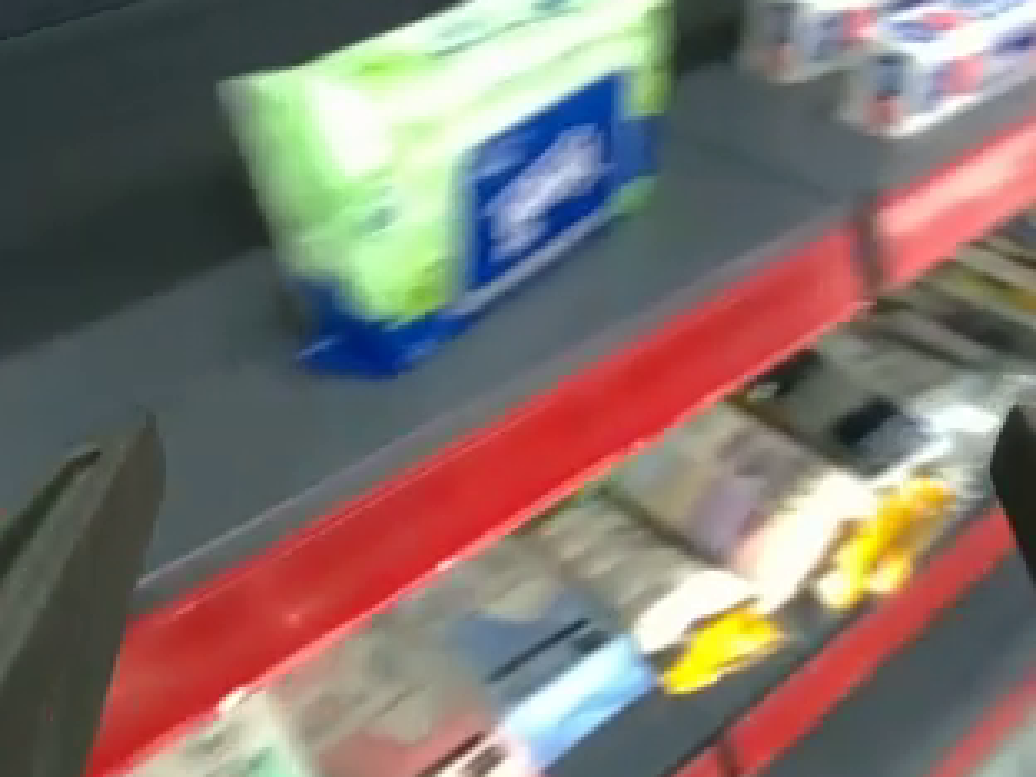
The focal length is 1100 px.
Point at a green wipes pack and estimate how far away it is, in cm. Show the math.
Position in the image: (449, 147)
Opposite edges: (443, 11), (547, 262)
Span in pixels = sqrt((547 - 443)^2 + (262 - 11)^2) = 272 px
Actual span: about 9.7 cm
Depth = focal length * actual span / span in pixels = 1100 * 9.7 / 272 = 39.2 cm
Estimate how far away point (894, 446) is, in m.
0.847
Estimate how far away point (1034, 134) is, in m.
0.544
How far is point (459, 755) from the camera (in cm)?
72.5
